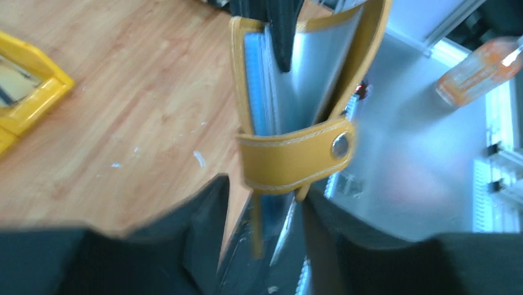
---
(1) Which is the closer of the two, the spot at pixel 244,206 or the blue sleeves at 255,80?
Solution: The blue sleeves at 255,80 sits closer.
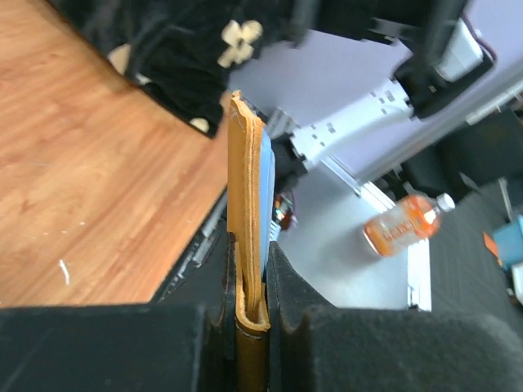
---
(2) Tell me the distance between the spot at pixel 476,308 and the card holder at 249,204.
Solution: They're about 3248 millimetres apart.
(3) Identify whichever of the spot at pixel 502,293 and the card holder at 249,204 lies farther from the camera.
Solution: The spot at pixel 502,293 is the more distant one.
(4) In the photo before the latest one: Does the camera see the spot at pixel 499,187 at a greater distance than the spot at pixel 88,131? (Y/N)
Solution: Y
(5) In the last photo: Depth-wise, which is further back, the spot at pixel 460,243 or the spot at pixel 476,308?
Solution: The spot at pixel 460,243 is deeper.
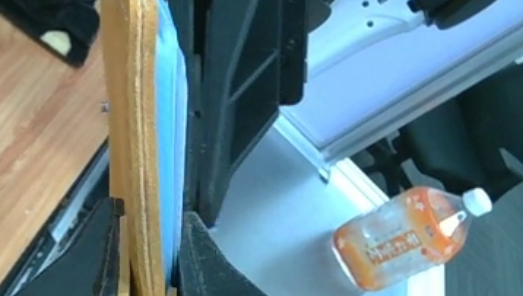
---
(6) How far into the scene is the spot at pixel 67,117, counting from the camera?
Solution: About 656 millimetres from the camera.
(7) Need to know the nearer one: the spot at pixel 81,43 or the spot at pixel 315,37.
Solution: the spot at pixel 315,37
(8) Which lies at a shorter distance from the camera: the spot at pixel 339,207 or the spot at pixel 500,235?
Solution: The closer one is the spot at pixel 339,207.
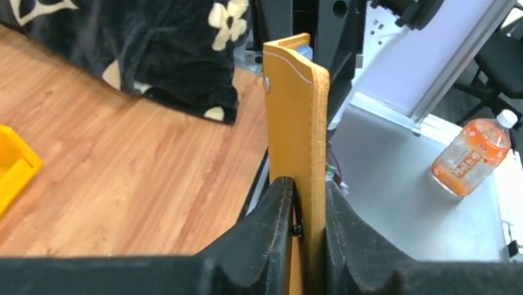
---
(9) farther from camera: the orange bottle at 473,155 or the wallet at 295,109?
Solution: Looks like the orange bottle.
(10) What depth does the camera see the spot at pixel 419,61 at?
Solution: Around 883 millimetres.
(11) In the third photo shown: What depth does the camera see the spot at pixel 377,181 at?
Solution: Roughly 2746 millimetres from the viewpoint.
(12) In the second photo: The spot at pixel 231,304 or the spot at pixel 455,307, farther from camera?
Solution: The spot at pixel 455,307 is further.
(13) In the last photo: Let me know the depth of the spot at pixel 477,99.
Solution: Close to 2593 millimetres.
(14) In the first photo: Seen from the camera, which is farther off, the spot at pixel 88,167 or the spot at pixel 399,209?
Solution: The spot at pixel 399,209, by depth.
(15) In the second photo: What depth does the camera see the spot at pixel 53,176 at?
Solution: It's 487 millimetres away.
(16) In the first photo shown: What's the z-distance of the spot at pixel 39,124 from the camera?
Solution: Roughly 432 millimetres.
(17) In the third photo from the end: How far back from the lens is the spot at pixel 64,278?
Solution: The depth is 432 millimetres.
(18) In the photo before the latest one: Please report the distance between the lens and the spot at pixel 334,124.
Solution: Estimated at 975 millimetres.
